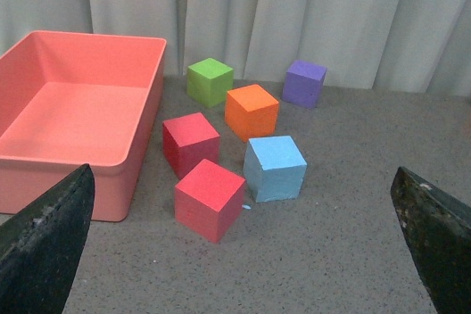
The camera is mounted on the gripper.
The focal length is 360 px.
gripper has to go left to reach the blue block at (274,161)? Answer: nope
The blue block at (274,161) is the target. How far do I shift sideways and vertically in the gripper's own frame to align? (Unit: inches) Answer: The gripper should go 3 in right and 8 in down.
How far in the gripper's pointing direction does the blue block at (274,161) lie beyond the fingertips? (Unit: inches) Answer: 11 in ahead.
